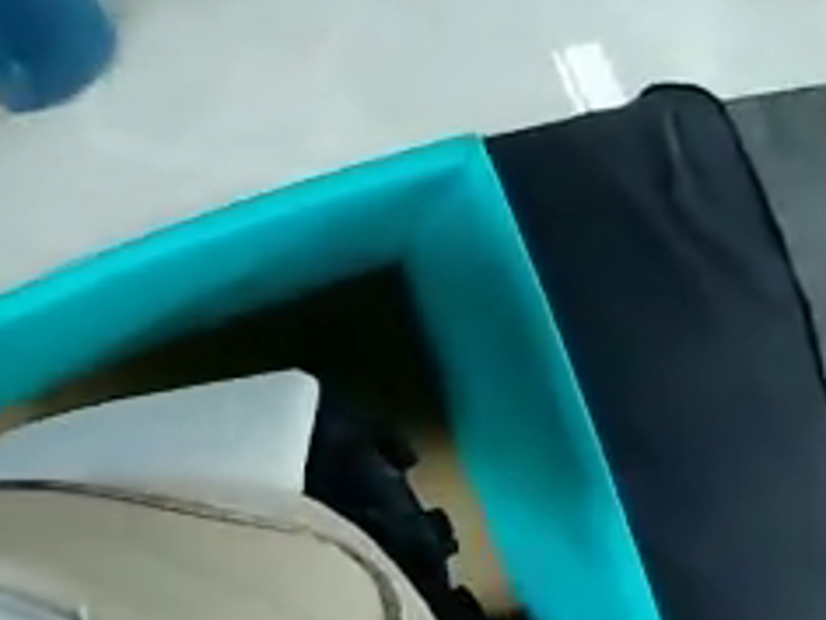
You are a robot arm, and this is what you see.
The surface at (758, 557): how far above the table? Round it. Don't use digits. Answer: zero inches
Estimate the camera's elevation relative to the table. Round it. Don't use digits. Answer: thirteen inches
